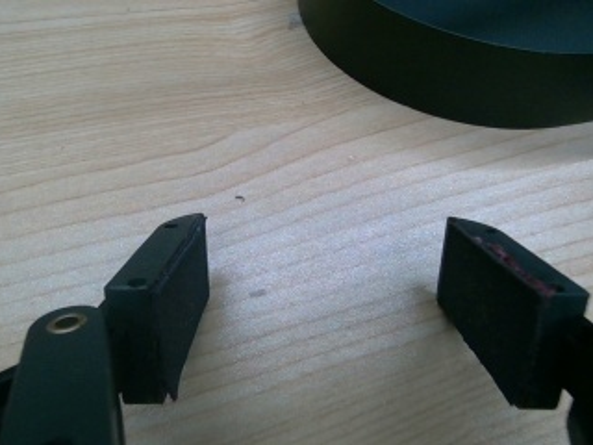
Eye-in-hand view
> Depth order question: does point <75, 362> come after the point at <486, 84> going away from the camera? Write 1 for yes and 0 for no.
0
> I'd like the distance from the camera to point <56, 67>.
15 cm
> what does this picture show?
A wrist-camera view of an open, empty gripper over a light wood-grain surface, with part of a dark round object at the top right.
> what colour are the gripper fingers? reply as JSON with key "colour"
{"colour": "black"}
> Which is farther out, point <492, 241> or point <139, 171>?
point <139, 171>
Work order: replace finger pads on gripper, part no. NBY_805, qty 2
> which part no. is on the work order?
NBY_805
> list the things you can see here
two dark gripper jaws, wood-grain surface, dark round object
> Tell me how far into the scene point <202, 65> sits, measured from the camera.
15 cm
